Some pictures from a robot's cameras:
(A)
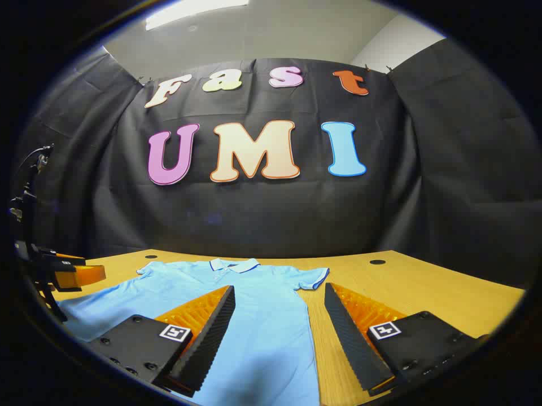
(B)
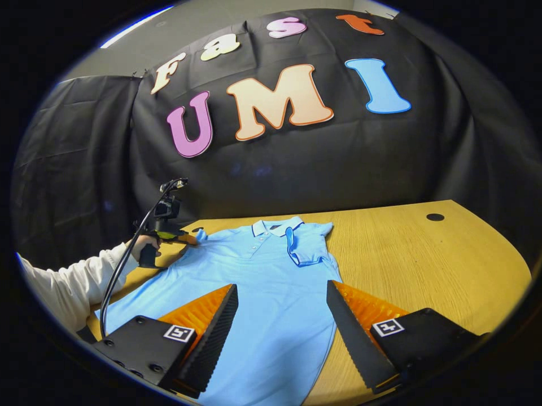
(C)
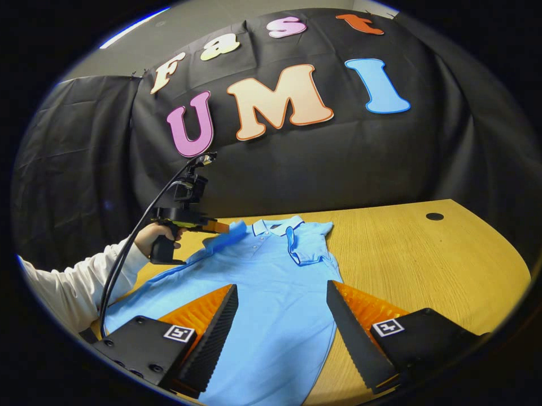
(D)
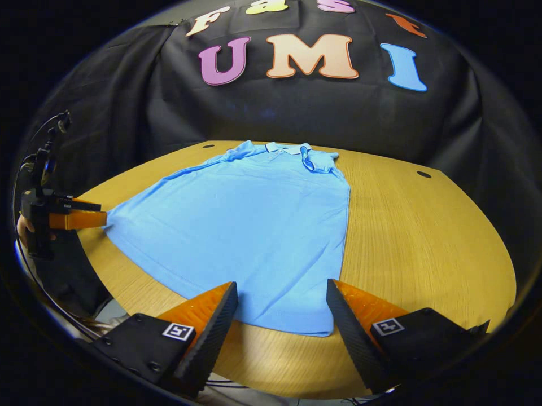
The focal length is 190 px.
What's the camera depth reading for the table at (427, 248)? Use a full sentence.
The table at (427, 248) lies at roughly 16.7 cm from the camera.
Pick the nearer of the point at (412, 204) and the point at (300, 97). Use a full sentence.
In this photo, of the point at (412, 204) and the point at (300, 97), the one closer to the camera is the point at (412, 204).
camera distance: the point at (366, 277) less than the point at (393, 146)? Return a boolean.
True
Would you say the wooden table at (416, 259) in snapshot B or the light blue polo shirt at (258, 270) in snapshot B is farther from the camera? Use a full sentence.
Of the wooden table at (416, 259) in snapshot B and the light blue polo shirt at (258, 270) in snapshot B, the one with the larger depth is the light blue polo shirt.
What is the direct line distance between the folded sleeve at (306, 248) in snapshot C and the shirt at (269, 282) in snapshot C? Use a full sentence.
The distance from the folded sleeve at (306, 248) in snapshot C to the shirt at (269, 282) in snapshot C is 12.0 cm.
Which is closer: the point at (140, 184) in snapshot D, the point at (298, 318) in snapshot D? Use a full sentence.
Between the point at (298, 318) in snapshot D and the point at (140, 184) in snapshot D, the nearer to the camera turns out to be the point at (298, 318) in snapshot D.
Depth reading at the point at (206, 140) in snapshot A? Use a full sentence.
Relative to the camera, the point at (206, 140) in snapshot A sits at a depth of 69.6 cm.
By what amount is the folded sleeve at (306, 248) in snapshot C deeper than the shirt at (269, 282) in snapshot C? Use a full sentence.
The range offset of the folded sleeve at (306, 248) in snapshot C beyond the shirt at (269, 282) in snapshot C is 7.7 cm.
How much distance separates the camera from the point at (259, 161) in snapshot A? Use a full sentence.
The camera is separated from the point at (259, 161) in snapshot A by 69.0 cm.
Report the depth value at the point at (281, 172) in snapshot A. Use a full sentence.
The z-distance from the camera to the point at (281, 172) in snapshot A is 68.2 cm.
